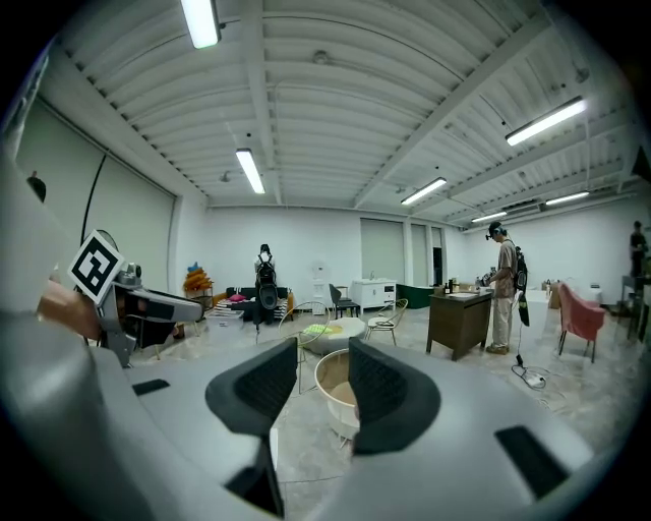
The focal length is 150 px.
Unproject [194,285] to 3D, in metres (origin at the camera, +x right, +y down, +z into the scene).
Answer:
(-2.553, 0.428, 2.504)

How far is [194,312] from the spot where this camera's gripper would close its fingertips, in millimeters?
180

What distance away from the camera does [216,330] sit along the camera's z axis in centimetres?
214.4

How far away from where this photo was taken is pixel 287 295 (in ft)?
11.215

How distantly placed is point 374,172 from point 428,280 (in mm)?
3896

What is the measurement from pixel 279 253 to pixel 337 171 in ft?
7.301

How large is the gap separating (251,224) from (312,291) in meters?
2.217

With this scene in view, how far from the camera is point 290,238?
12.042ft

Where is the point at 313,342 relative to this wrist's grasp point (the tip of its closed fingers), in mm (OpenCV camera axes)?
(-110, 880, 1598)

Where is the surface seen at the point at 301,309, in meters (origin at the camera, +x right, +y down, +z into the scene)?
(-0.543, 1.134, 3.668)

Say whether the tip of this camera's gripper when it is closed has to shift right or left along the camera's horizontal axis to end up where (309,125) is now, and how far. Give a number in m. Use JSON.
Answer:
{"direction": "left", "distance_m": 0.166}

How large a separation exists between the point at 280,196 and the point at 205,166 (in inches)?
62.09

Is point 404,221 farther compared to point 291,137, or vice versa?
point 404,221

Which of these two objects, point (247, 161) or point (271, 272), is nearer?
point (247, 161)

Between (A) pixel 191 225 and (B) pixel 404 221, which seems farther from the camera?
(B) pixel 404 221

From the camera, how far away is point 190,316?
161 mm

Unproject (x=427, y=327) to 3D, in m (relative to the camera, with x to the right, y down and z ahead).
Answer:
(1.894, 1.154, 2.369)

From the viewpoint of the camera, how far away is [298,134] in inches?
65.78

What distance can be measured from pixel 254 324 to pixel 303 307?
1.297 m

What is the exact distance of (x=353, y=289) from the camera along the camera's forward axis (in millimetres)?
3863

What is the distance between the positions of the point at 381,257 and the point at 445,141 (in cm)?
317.6

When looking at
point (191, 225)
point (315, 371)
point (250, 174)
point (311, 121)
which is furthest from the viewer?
point (191, 225)

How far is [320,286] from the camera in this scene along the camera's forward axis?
350.2 cm

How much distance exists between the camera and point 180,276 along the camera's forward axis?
2.344 metres

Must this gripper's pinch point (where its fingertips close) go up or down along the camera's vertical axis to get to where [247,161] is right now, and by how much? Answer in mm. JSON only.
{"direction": "up", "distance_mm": 1371}

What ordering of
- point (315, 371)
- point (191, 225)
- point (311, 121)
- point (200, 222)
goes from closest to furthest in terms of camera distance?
point (315, 371) < point (311, 121) < point (191, 225) < point (200, 222)

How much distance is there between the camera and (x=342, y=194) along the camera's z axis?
11.420 feet
